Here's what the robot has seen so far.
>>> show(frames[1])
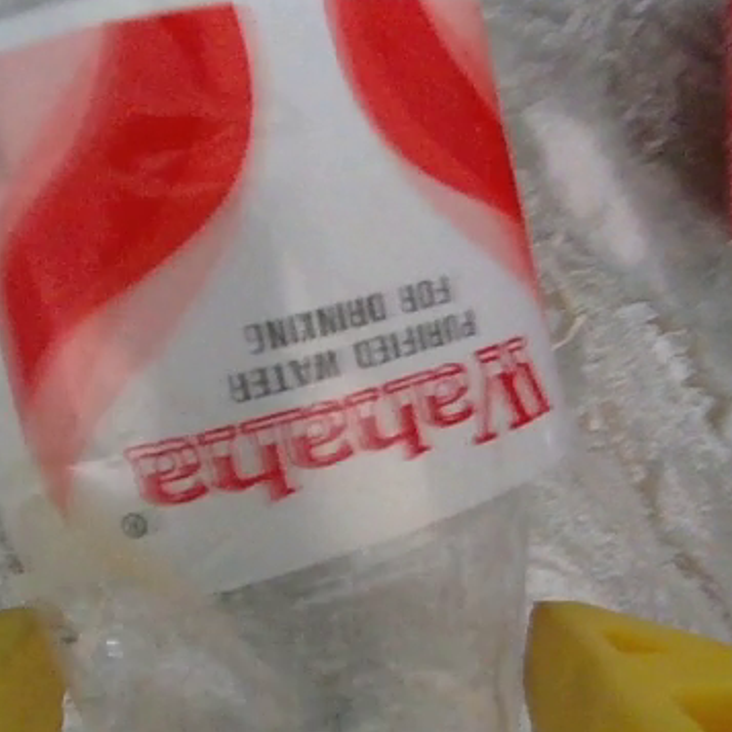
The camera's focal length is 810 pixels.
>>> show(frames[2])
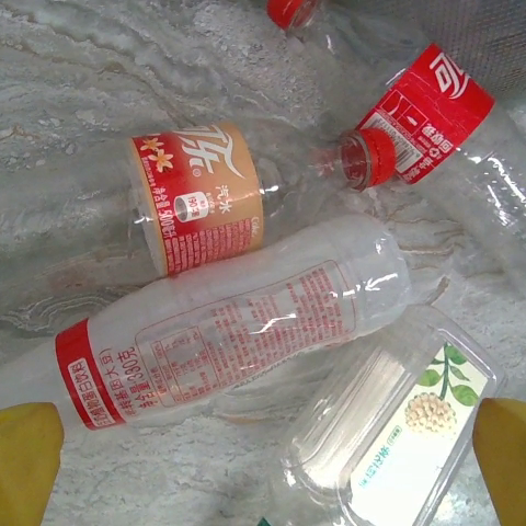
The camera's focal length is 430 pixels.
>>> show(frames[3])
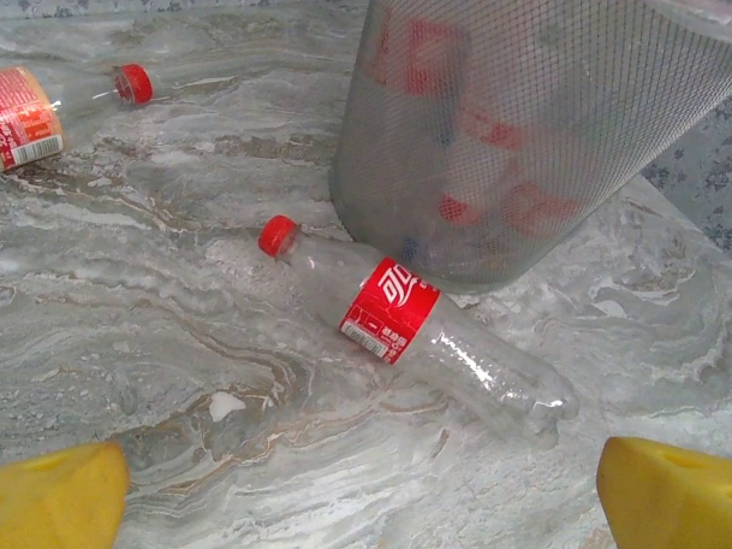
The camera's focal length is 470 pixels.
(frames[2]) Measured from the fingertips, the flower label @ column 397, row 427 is 9.9 cm away.
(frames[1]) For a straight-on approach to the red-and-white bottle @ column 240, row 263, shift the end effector 0.4 cm to the left and 5.0 cm up.
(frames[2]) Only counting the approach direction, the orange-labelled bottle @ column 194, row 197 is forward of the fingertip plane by 9.4 cm.
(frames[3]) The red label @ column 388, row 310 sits 21.4 cm from the gripper's fingertips.
